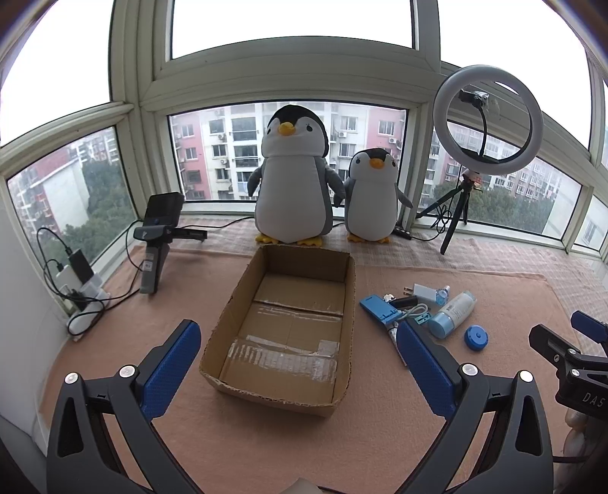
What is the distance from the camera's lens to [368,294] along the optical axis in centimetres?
40.6

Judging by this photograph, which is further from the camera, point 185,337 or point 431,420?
point 431,420

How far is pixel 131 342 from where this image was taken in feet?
0.997

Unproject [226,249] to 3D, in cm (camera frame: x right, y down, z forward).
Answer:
(-16.7, -0.8, 51.8)

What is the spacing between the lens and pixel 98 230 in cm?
44.0

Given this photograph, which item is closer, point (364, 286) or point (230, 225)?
point (364, 286)

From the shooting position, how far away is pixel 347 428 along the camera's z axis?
223 mm

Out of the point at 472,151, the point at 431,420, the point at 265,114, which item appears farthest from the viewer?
the point at 265,114

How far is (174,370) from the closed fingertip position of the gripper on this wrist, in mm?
75

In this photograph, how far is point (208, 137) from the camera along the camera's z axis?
0.547 m

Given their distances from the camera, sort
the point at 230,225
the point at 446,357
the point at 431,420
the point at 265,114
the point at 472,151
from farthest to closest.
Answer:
the point at 230,225 > the point at 265,114 > the point at 472,151 > the point at 431,420 > the point at 446,357

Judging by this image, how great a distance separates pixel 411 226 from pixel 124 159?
2.693 ft

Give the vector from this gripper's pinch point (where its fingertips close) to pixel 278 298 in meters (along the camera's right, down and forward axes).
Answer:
(-0.035, 0.044, 0.264)

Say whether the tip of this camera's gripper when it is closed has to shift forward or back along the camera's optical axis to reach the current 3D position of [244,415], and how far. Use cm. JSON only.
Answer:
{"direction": "forward", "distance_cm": 10.8}

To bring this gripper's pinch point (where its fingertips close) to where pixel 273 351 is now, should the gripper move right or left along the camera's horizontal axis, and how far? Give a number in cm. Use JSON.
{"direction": "left", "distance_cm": 3.7}

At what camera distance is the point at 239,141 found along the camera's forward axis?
0.550m

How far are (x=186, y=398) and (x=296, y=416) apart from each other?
15.1 centimetres

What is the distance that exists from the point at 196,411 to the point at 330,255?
0.326 m

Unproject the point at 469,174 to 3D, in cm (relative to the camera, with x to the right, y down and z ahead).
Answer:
(39.5, -18.0, 41.7)

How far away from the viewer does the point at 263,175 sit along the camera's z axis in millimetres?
479

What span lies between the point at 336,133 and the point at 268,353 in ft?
1.614

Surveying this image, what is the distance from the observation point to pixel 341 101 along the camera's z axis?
44.7 cm

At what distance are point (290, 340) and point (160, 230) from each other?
12.29 inches

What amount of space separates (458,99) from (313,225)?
452mm

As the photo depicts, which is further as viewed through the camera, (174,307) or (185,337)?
(174,307)

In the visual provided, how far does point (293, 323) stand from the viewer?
1.163 ft

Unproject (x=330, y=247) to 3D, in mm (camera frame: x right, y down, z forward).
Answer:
(70, -12, 524)
